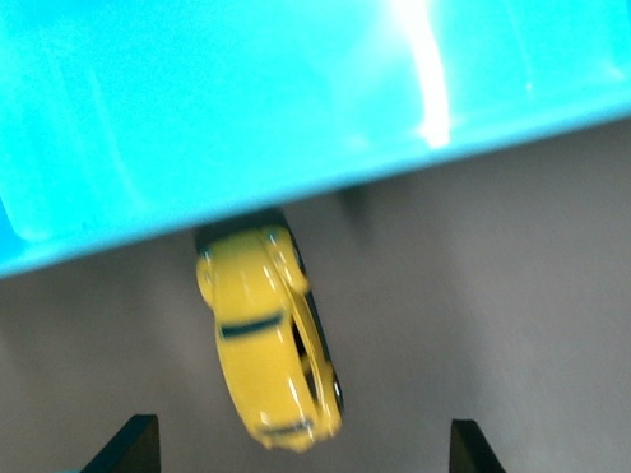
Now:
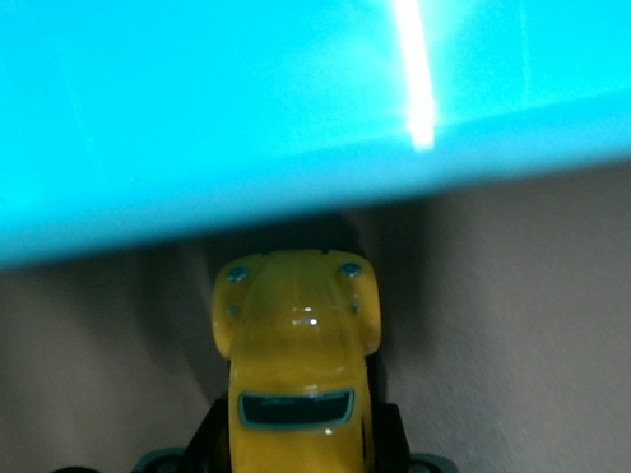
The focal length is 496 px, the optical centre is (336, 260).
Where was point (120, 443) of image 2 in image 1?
[177, 374]
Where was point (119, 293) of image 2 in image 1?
[171, 273]
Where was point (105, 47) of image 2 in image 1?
[154, 115]
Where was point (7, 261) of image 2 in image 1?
[98, 256]
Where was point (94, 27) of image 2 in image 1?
[147, 102]
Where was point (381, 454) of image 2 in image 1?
on the gripper
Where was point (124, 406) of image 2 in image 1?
[178, 349]
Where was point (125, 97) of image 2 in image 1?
[168, 145]
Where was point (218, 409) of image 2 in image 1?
on the gripper
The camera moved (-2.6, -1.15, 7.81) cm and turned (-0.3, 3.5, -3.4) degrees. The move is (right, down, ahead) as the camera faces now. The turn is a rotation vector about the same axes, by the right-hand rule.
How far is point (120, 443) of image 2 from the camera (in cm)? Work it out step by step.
Same point in image 1: (177, 374)
Lens distortion: small
With the camera's turn undone = (177, 374) rotated by (0.3, -3.5, 3.4) degrees = (136, 363)
Shift in y = 363 - 443 = -80 px
Pixels from centre = 363 - 260 = 103 px
Depth = (focal length * move down - pixels from centre * move ahead) / shift = (496 * (-1.15) - 103 * 7.81) / (-80) = (-570.4 - 804.43) / (-80) = -1374.83 / (-80) = 17.2 cm
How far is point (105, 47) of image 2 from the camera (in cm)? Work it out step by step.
Same point in image 1: (154, 115)
Lens distortion: small
With the camera's turn undone = (154, 115) rotated by (0.3, -3.5, 3.4) degrees = (128, 97)
Shift in y = 97 - 47 = 50 px
Pixels from centre = 97 - 260 = -163 px
Depth = (focal length * move down - pixels from centre * move ahead) / shift = (496 * (-1.15) - (-163) * 7.81) / 50 = (-570.4 - (-1273.03)) / 50 = 702.63 / 50 = 14.1 cm
